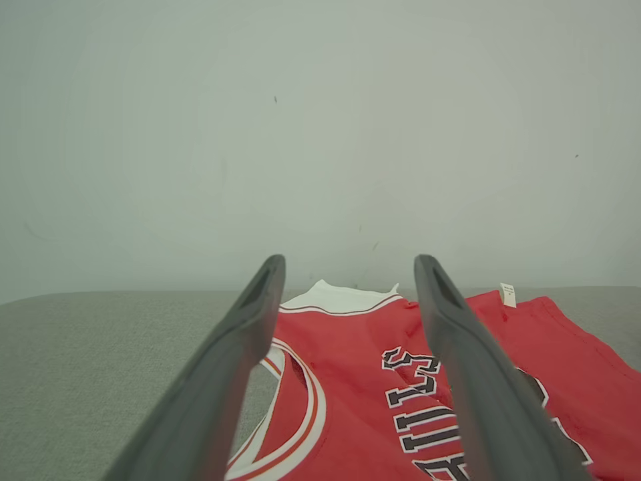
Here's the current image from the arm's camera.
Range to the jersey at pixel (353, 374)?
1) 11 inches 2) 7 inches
1
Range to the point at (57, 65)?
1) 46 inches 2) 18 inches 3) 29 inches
2
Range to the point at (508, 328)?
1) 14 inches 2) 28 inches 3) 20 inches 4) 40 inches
1
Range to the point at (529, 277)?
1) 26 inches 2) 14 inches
1
